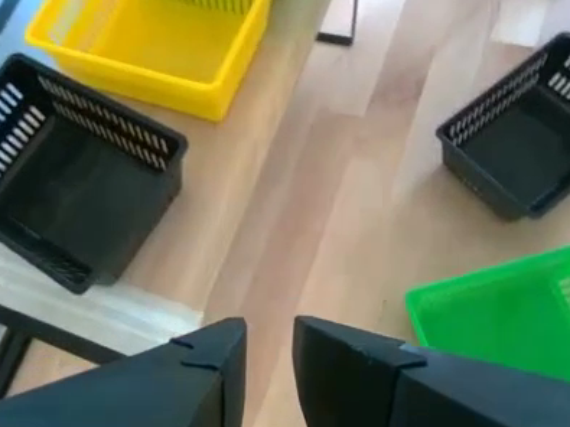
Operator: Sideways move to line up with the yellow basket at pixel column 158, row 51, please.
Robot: 63 millimeters to the left
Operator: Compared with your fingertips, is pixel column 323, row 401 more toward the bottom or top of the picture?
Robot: bottom
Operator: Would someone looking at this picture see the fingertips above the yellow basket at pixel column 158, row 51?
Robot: no
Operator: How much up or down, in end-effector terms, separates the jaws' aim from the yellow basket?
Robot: 87 millimeters up
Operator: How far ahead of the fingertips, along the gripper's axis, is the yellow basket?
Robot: 304 millimeters
